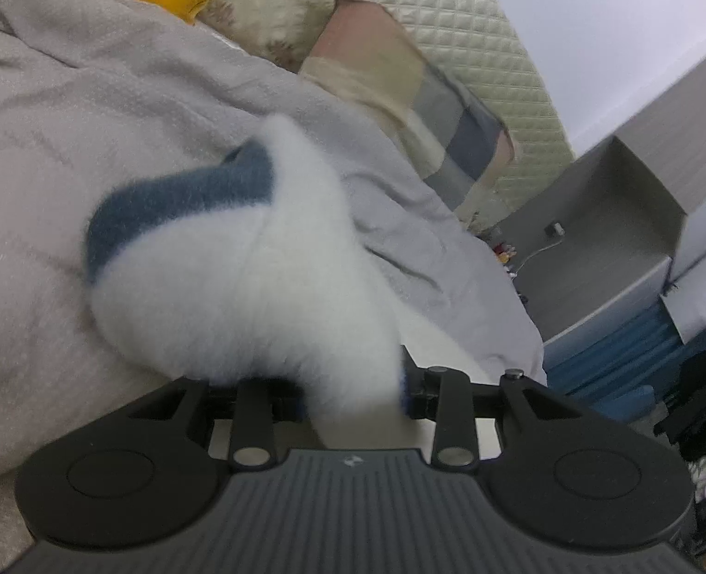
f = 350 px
Q: What distance separates the surface at x=556, y=306 from the camera in centimetres? No need to be exact.
A: 136 cm
Q: Which one is less deep in the scene, the surface at x=542, y=317 or the surface at x=299, y=8?
A: the surface at x=299, y=8
Q: What is the depth value of the surface at x=613, y=108 in centimetres? No need to be exact.
A: 99 cm
Q: Which has more distance from the camera: the surface at x=612, y=229 or the surface at x=489, y=267?
A: the surface at x=612, y=229
Q: The surface at x=528, y=190 — depth in centimetres? No need to be exact.
A: 111 cm
